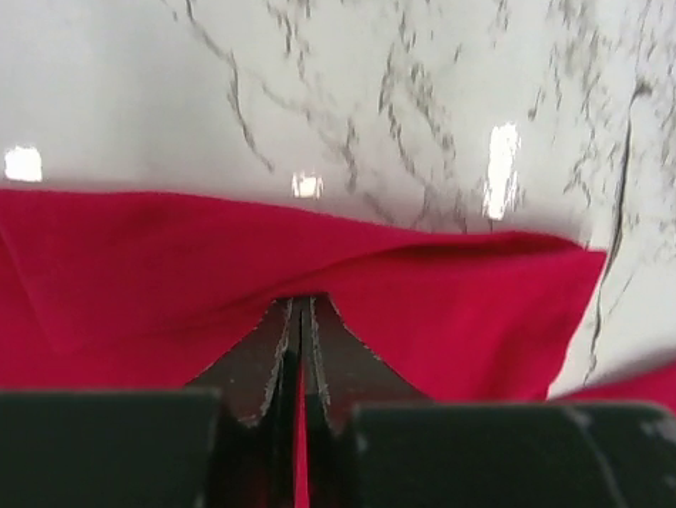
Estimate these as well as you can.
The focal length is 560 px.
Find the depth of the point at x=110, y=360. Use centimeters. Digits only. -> 14.1
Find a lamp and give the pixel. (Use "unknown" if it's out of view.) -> unknown
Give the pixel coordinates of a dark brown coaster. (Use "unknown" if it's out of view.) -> unknown
